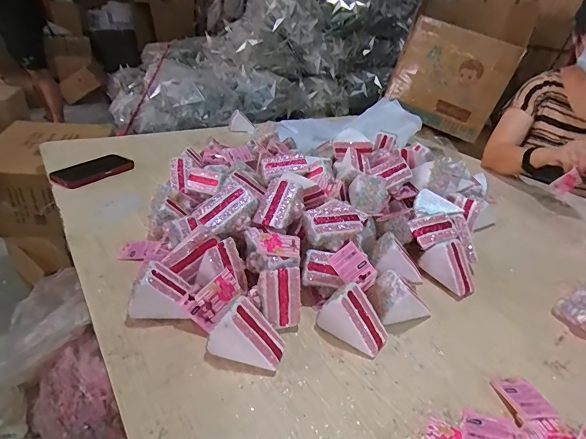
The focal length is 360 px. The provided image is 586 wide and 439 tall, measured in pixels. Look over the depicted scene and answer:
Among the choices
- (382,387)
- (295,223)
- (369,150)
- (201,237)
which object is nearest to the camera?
(382,387)

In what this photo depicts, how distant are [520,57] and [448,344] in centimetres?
253.4

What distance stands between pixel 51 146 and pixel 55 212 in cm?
19.6

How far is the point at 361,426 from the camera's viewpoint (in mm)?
389

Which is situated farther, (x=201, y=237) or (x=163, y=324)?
(x=201, y=237)

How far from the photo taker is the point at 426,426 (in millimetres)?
390

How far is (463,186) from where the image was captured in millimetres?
792

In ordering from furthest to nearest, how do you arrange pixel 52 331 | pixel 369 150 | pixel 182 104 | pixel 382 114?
pixel 182 104, pixel 382 114, pixel 52 331, pixel 369 150

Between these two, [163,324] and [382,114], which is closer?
[163,324]

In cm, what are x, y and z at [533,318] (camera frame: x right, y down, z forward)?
(37.8, 15.6, 57.0)

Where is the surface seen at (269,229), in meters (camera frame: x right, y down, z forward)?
(-0.036, 0.016, 0.555)

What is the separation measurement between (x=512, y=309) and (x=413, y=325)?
192mm

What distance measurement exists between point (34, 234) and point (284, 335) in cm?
108.9

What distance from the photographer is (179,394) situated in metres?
0.402

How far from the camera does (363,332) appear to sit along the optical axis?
471mm

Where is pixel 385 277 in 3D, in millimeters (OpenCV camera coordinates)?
(133, 83, 520)

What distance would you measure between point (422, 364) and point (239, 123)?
0.986 meters

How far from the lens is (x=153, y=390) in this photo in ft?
1.325

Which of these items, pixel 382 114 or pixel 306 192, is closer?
pixel 306 192

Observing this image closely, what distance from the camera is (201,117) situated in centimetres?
247.9

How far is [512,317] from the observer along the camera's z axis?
56.7 centimetres

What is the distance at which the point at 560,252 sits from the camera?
77.1 centimetres

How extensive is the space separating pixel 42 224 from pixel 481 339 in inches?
48.00
